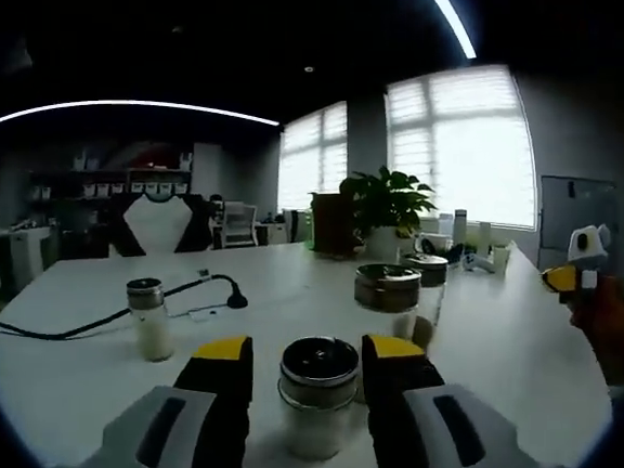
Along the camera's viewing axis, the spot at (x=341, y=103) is 3.11 metres out.
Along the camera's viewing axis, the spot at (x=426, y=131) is 2.20 metres out.
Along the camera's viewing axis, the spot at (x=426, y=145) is 2.22 metres out.
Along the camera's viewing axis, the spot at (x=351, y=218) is 0.91 metres out.
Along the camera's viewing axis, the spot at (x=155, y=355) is 0.18 metres out.
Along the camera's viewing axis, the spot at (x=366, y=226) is 0.87 metres out.
